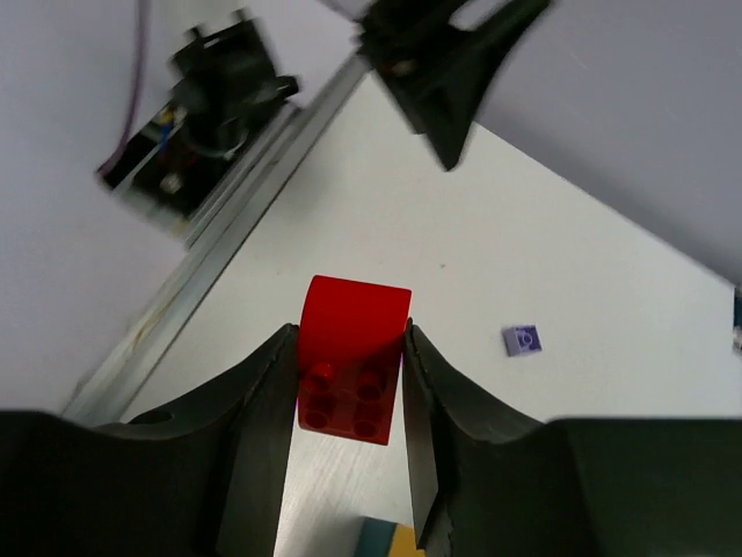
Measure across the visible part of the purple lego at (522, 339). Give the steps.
True size ≈ 4.0 cm
Edges: (505, 343), (538, 336)
Apparent size = √((538 - 505)² + (343 - 336)²) = 34 px
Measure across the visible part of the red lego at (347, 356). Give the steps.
True size ≈ 5.1 cm
Edges: (335, 434), (360, 282)
Apparent size = √((360 - 335)² + (434 - 282)²) = 154 px
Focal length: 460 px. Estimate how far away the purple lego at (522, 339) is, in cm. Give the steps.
Depth = focal length · true size / apparent size = 460 · 4.0 / 34 = 54.1 cm
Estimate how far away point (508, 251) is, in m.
0.594
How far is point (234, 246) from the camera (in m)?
0.479
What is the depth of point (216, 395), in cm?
8.8
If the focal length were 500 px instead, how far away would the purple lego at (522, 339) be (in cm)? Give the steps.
Depth = focal length · true size / apparent size = 500 · 4.0 / 34 = 58.8 cm
